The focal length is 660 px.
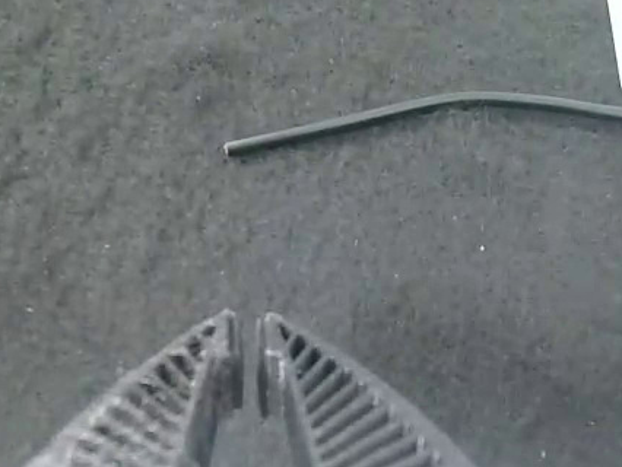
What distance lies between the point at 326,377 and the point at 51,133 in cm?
11.6

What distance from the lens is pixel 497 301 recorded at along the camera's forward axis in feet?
0.528

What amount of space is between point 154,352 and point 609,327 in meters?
0.109

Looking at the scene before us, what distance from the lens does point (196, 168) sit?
17.8cm

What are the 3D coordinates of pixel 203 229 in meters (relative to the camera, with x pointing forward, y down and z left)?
(0.172, -0.001, 0.028)

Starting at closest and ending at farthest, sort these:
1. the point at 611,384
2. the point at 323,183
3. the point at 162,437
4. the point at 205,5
1. the point at 162,437
2. the point at 611,384
3. the point at 323,183
4. the point at 205,5

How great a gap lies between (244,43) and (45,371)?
0.104m

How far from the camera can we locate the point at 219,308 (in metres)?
0.164

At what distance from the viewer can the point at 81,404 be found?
15.8 cm

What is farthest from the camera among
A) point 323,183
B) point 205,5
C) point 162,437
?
point 205,5

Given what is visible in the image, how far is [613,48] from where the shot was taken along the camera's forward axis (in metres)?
0.184

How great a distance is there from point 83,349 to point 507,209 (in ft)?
0.366

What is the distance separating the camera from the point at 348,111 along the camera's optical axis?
0.181m

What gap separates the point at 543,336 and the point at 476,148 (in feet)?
0.169

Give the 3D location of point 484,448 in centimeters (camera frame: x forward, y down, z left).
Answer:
(15.0, 4.9, -3.9)

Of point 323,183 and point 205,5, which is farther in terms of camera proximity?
point 205,5

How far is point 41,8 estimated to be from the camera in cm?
20.0

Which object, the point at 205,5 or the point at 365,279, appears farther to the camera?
the point at 205,5

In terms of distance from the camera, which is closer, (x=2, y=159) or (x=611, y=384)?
(x=611, y=384)

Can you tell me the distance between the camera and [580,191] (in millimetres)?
170

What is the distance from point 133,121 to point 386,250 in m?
0.079

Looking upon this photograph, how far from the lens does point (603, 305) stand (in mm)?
160

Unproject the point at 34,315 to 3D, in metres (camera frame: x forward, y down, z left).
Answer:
(0.167, 0.021, 0.070)
